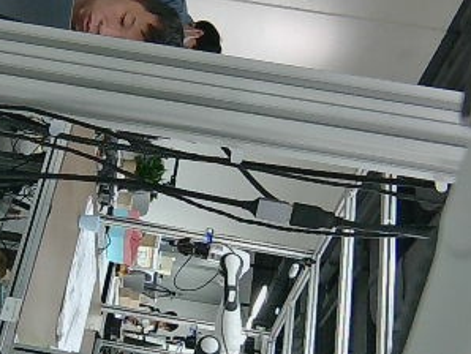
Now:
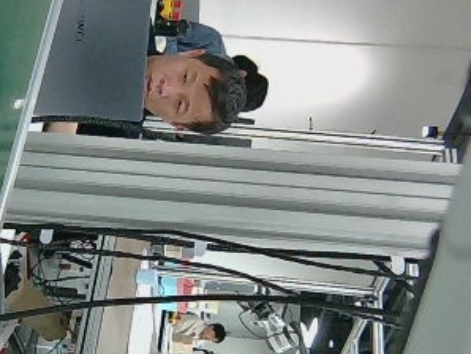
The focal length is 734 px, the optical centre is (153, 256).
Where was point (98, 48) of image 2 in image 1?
out of view
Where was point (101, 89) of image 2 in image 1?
[31, 10]
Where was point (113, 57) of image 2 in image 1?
out of view
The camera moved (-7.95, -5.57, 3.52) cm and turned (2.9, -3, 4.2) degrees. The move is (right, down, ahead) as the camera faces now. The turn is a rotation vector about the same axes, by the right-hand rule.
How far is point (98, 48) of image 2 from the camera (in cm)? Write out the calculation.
In image 1: out of view, so can't triangulate
Depth ≈ 119.0 cm
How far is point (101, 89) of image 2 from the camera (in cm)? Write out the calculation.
In image 1: (31, 10)
Lens distortion: small
Without the rotation = (31, 10) rotated by (-2.9, 3, -4.2) degrees = (56, 60)
Parallax in x = 56 − 101 = -45 px
Pixels from centre = 56 − 153 = -97 px
Depth = (focal length × move right − pixels from centre × move ahead) ÷ parallax = (734 × (-7.95) − (-97) × 3.52) ÷ (-45) = (-5835.3 − (-341.44)) ÷ (-45) = -5493.86 ÷ (-45) = 122.1 cm
